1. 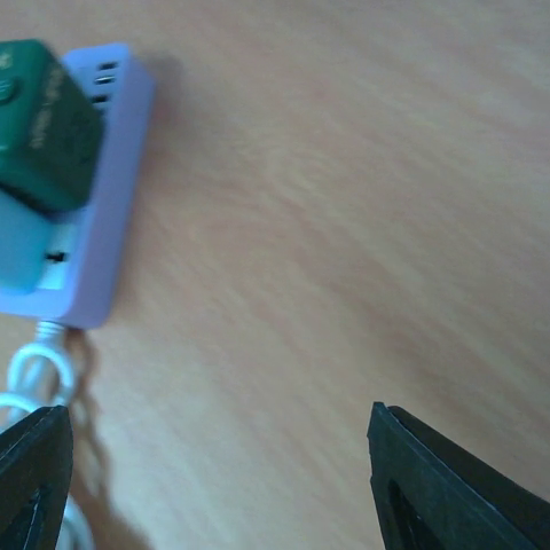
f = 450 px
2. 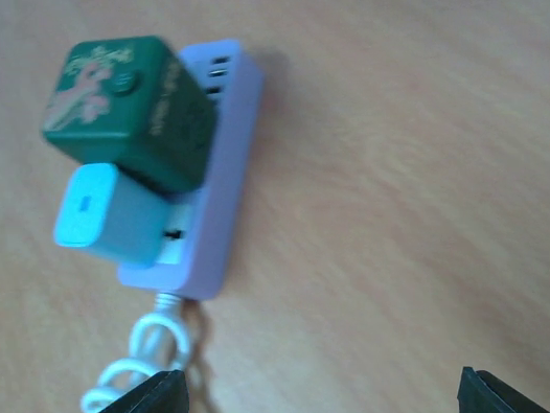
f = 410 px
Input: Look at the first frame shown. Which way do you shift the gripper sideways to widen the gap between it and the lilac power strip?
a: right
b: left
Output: a
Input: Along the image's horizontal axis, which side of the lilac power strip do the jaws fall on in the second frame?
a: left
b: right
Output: b
